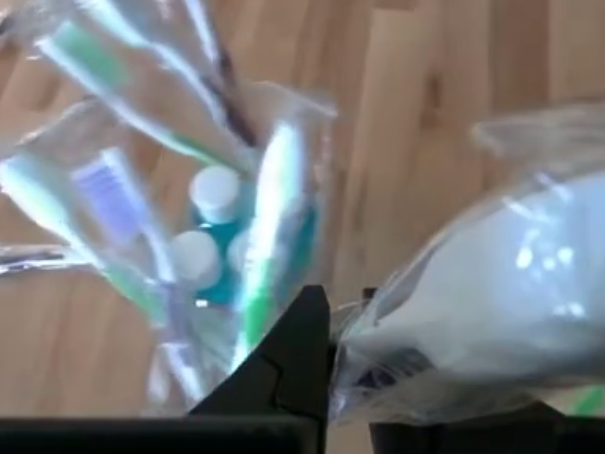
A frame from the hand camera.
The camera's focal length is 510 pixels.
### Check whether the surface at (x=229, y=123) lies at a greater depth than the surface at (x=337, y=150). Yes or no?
no

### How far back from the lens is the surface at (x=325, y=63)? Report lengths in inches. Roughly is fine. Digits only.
15

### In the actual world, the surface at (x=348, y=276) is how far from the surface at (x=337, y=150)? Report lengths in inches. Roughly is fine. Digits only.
4

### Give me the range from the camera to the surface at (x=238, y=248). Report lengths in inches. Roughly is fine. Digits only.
9

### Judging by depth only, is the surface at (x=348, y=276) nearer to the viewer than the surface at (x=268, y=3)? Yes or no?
yes

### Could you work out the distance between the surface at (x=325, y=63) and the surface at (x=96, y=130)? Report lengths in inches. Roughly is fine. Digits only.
7

